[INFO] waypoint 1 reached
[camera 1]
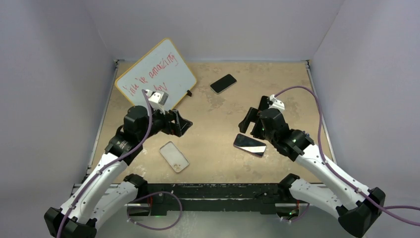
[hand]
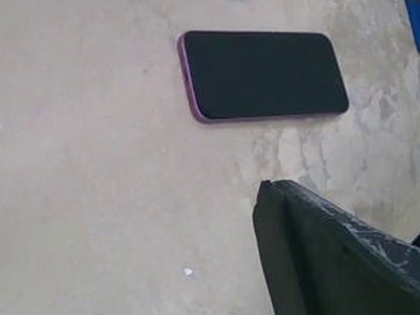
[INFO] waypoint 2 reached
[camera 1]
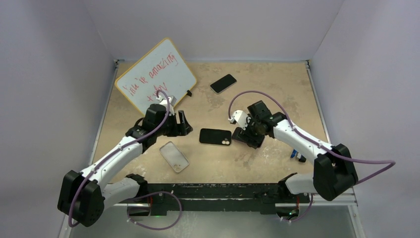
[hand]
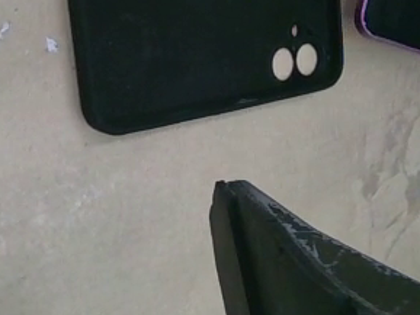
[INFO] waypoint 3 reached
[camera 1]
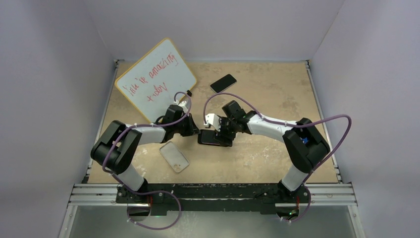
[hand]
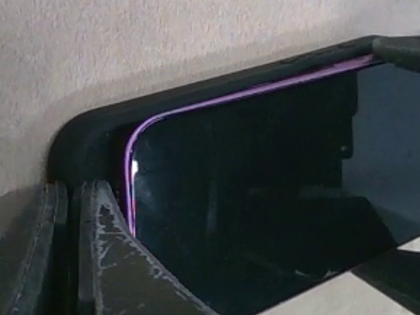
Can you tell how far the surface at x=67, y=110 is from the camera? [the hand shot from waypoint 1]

395 millimetres

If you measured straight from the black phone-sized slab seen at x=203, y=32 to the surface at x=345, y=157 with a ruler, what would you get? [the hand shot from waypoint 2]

123 millimetres

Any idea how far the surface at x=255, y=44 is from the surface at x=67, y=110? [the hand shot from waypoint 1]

170 millimetres

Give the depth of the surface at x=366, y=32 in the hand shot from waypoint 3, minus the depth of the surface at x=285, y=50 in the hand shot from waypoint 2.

-93 millimetres

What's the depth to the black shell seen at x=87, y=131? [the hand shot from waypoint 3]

149 millimetres

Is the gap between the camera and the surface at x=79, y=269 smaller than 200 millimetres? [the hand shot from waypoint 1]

no

